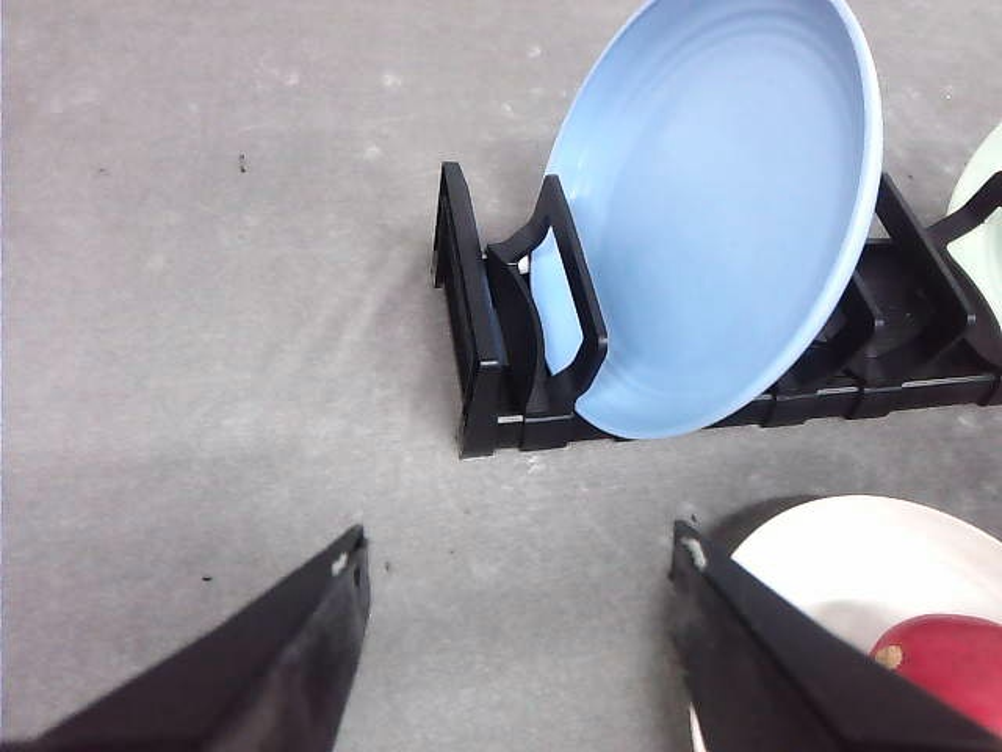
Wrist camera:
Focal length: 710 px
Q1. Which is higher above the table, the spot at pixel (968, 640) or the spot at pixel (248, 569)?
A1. spot at pixel (968, 640)

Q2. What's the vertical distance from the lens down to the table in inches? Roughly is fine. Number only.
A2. 12

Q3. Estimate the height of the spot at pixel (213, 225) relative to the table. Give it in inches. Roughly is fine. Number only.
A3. 0

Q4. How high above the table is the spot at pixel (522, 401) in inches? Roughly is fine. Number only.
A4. 1

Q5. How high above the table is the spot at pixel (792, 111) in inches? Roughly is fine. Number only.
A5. 6

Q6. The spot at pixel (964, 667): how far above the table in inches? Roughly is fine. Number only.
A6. 3

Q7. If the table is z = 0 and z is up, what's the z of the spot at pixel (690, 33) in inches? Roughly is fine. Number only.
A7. 5

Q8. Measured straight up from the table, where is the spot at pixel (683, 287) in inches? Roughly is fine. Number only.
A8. 3

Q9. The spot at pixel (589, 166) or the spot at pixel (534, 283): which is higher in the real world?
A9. spot at pixel (589, 166)

